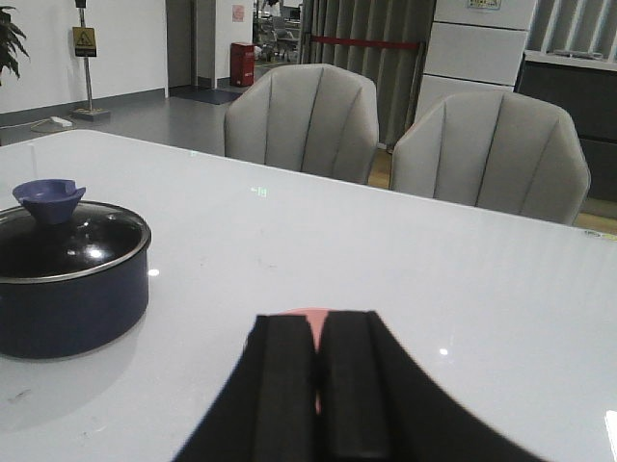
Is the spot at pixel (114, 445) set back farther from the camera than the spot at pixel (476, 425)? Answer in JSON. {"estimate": true}
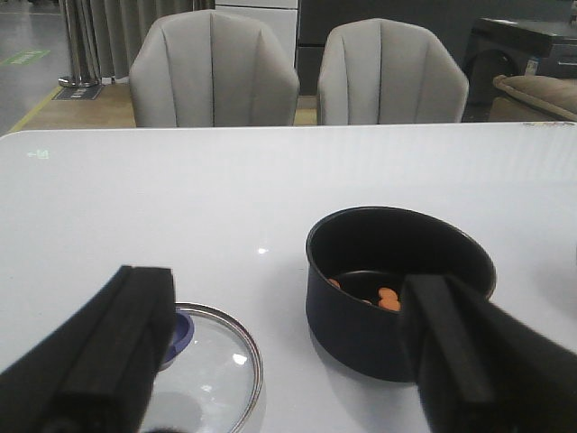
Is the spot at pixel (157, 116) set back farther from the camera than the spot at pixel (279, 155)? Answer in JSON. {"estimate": true}
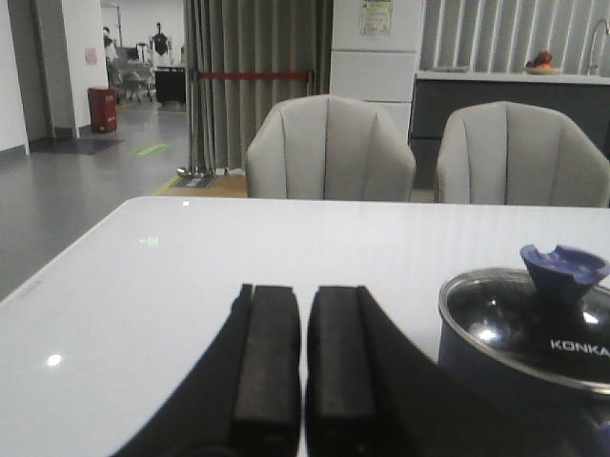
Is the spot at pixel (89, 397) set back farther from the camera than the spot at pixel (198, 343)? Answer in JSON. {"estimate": false}
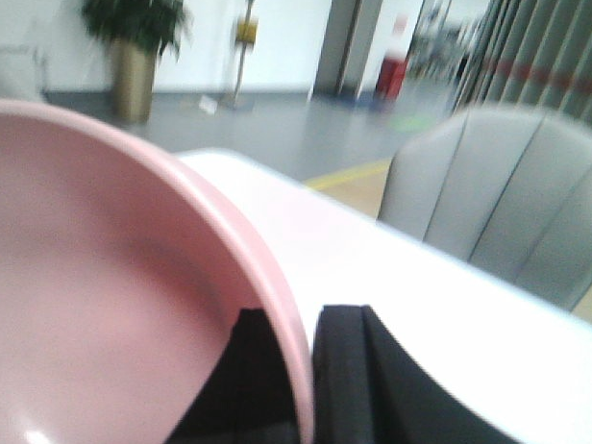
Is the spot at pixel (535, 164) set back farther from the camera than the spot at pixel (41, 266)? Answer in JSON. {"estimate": true}
